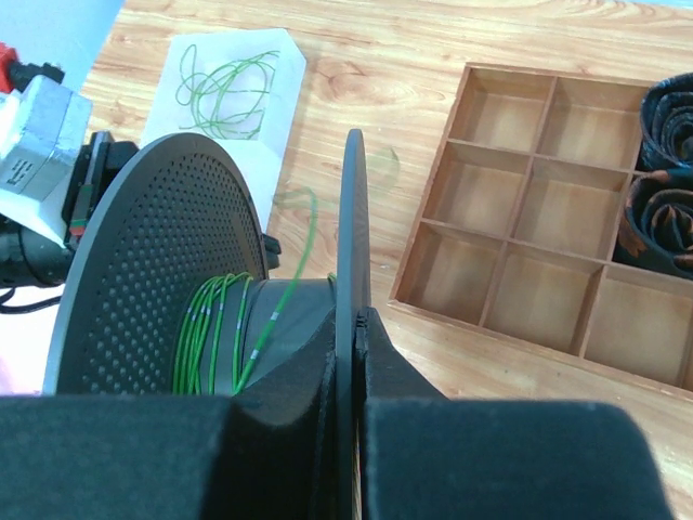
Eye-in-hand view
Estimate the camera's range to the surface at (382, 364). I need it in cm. 9.5 cm.
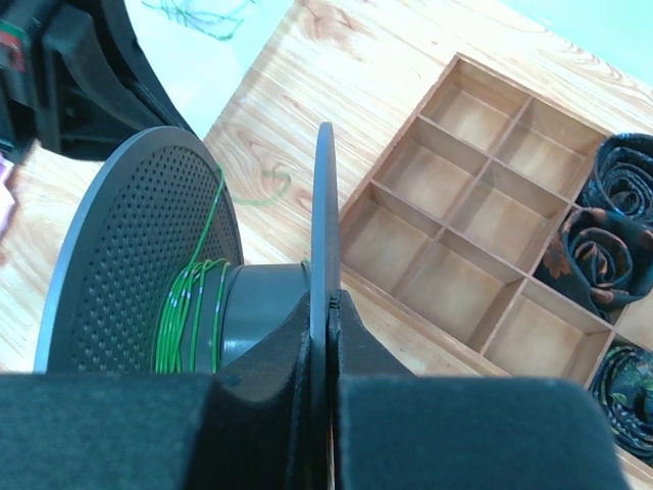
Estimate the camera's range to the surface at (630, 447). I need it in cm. 34.2 cm.
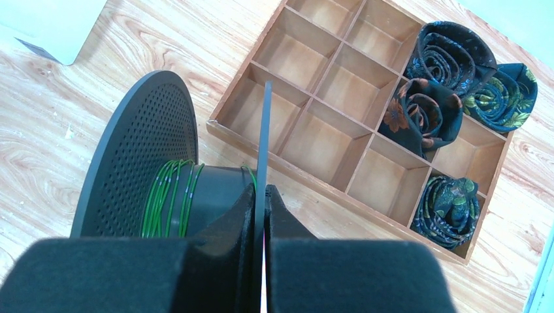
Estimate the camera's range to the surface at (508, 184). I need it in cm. 41.0 cm.
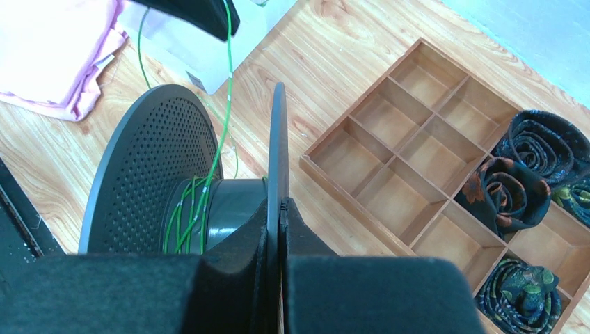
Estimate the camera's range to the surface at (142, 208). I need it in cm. 13.7 cm.
